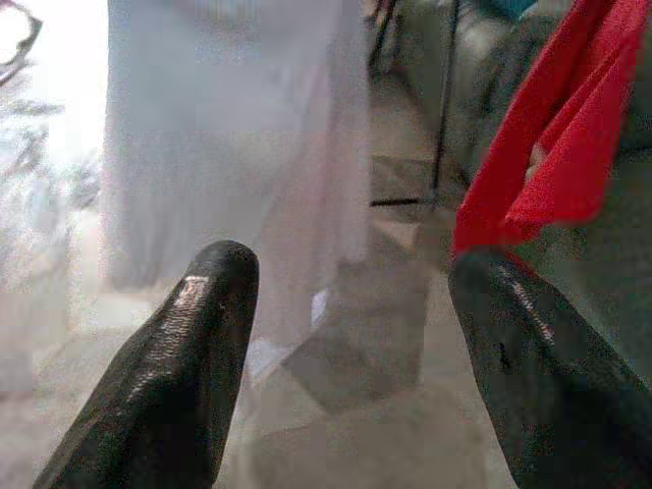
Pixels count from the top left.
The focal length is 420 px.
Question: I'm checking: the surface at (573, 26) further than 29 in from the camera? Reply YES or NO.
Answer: NO.

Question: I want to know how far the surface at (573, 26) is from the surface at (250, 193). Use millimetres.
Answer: roughly 394 mm

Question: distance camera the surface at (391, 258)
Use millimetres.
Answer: Estimated at 999 mm.

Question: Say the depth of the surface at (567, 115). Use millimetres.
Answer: Estimated at 454 mm.

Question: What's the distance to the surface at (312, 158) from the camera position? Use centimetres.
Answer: Roughly 47.9 cm from the viewpoint.

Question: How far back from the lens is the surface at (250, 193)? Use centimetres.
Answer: 39.0 cm from the camera.

